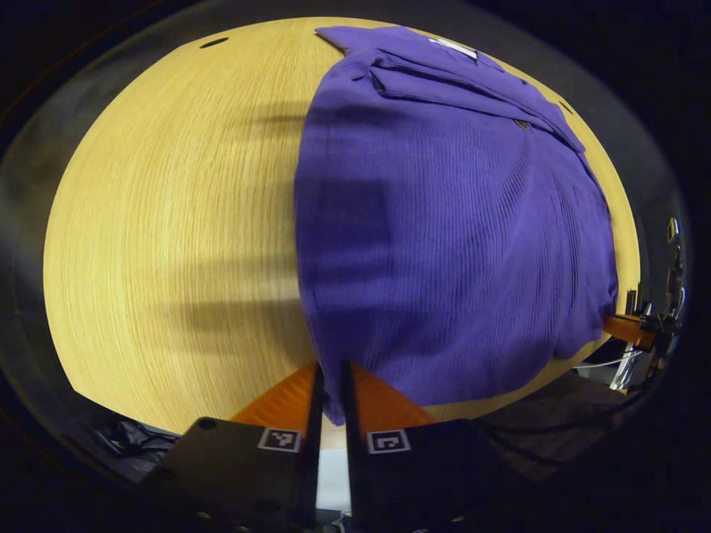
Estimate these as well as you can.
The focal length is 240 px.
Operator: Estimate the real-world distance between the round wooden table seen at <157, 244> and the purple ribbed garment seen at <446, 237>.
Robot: 0.195 m
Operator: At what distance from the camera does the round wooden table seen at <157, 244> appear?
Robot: 0.119 m
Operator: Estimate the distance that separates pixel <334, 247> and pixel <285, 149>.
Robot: 0.087 m
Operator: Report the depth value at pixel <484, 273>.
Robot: 0.152 m
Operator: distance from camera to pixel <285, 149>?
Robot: 0.140 m
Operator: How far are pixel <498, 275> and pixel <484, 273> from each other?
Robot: 0.015 m
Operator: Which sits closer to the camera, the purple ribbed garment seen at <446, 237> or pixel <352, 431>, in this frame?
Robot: pixel <352, 431>
